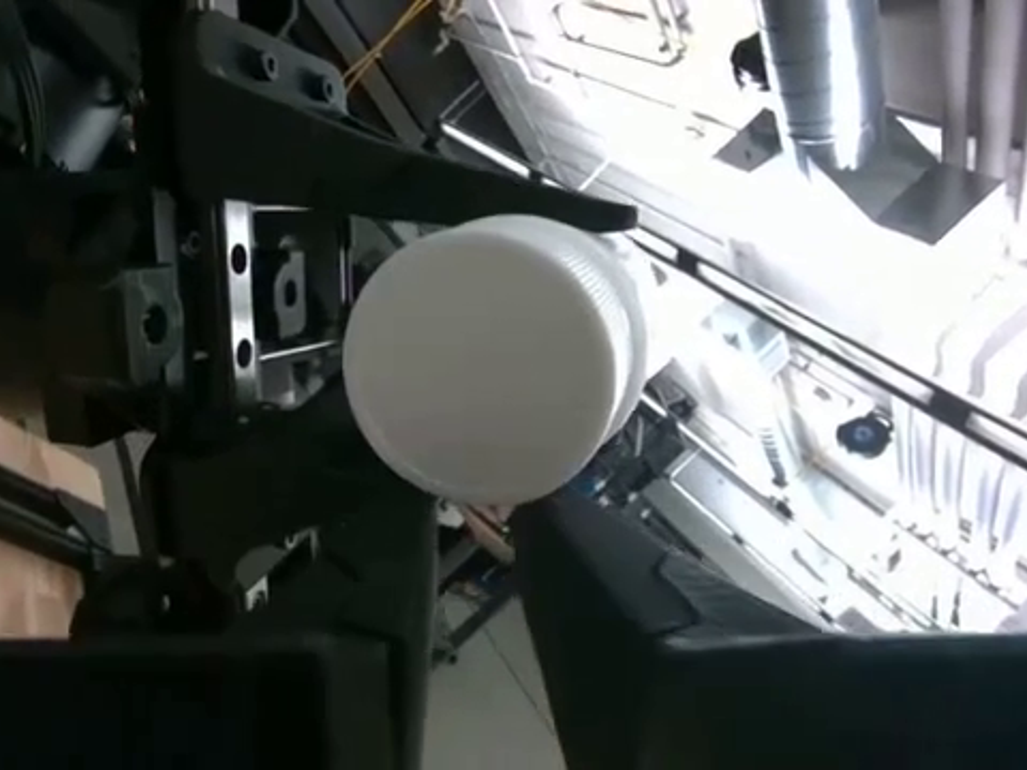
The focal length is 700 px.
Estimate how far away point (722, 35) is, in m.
2.96
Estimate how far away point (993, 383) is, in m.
2.53
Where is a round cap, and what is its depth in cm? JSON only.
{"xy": [493, 353], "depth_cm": 8.2}
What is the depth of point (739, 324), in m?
3.90
